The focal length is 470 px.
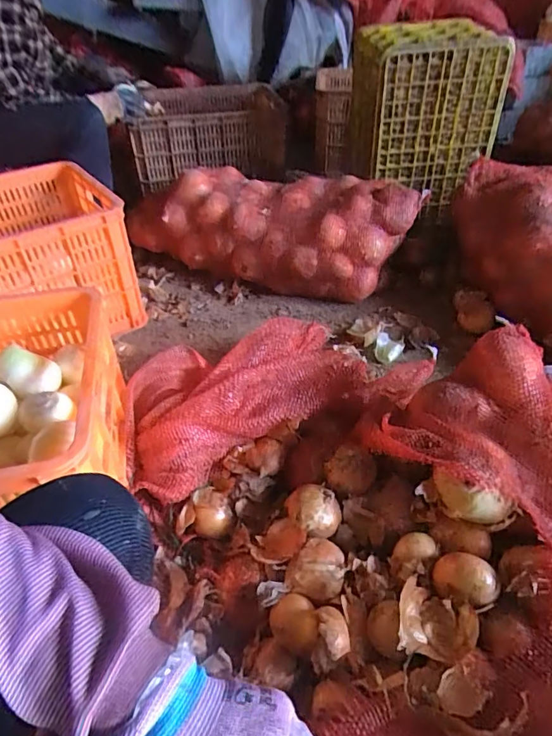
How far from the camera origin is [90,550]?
308mm

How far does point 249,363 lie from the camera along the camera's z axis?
79.3 cm

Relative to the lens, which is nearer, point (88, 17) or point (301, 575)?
point (301, 575)

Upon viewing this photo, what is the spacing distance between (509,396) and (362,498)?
9.50 inches

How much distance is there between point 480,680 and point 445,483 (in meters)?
0.202

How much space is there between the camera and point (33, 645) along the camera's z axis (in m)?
0.257

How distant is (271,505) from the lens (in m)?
0.731

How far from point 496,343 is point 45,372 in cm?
61.9

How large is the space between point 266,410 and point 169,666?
483mm

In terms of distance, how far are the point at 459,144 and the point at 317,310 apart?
1.650 feet

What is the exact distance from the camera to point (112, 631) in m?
0.265

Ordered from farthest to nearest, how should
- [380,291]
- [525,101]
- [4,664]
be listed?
[525,101]
[380,291]
[4,664]

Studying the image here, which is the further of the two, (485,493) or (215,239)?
(215,239)

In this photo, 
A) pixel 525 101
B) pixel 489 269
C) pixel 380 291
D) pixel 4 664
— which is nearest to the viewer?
pixel 4 664

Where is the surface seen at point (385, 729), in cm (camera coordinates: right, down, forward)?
(10.4, 34.2, 44.6)

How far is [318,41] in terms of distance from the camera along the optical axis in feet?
3.870

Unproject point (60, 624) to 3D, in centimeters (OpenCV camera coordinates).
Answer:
(-12.0, 14.3, 26.3)

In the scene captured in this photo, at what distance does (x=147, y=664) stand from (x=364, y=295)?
979 mm

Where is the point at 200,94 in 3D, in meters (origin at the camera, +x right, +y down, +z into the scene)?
(-0.217, -0.783, 1.351)

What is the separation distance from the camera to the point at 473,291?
41.42 inches

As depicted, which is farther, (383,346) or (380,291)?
(380,291)

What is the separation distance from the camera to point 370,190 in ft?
3.386

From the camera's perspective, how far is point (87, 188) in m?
0.947
